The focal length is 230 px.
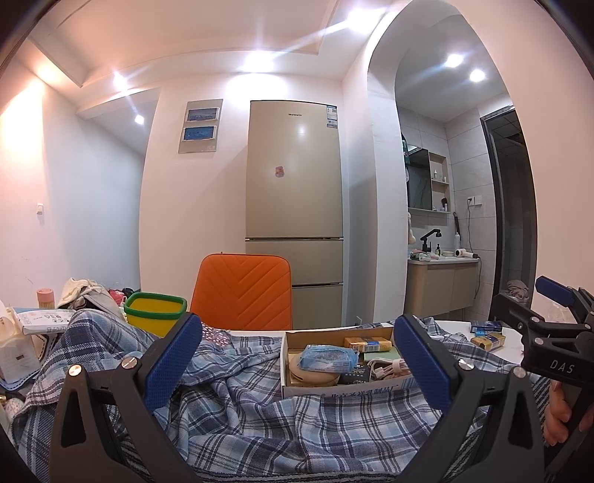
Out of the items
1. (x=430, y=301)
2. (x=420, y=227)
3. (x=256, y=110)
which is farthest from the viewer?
(x=420, y=227)

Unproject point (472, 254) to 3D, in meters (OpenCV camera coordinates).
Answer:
(1.526, 0.058, 1.538)

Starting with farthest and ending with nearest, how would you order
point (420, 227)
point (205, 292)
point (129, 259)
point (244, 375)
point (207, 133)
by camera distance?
1. point (129, 259)
2. point (420, 227)
3. point (207, 133)
4. point (205, 292)
5. point (244, 375)

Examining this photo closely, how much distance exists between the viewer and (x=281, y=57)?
1418 millimetres

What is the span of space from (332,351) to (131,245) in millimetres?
3627

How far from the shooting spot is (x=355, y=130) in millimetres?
1555

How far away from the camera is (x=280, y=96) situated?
163.8 cm

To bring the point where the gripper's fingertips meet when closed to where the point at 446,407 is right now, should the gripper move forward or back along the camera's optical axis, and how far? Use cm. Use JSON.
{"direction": "back", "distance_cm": 7.9}

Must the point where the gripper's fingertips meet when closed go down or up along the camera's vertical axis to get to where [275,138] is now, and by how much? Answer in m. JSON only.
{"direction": "up", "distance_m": 0.638}

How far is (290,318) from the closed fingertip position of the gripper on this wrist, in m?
0.586

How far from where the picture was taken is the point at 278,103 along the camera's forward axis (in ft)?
3.743

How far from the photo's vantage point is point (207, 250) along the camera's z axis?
5.291 ft

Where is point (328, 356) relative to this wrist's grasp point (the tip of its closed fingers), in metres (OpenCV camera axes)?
(0.046, 0.119, 0.165)

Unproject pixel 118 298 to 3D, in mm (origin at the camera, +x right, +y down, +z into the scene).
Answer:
(-2105, 601, 2059)

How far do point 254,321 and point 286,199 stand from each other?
67.9 centimetres

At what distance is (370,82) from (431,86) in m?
0.731

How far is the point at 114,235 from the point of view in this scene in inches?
97.78

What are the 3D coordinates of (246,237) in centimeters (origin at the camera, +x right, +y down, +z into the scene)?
(-25.3, -5.3, 115.3)

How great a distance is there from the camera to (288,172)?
116.9 centimetres

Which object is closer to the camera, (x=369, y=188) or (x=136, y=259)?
(x=369, y=188)

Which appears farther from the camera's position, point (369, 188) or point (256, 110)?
point (369, 188)

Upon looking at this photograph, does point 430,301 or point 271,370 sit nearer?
point 271,370

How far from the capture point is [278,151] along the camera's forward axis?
1156 millimetres

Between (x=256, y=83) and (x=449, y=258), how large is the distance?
7.125ft

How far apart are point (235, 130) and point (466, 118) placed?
2.252 meters

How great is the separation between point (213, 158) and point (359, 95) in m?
1.233

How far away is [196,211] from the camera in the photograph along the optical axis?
1.587 m
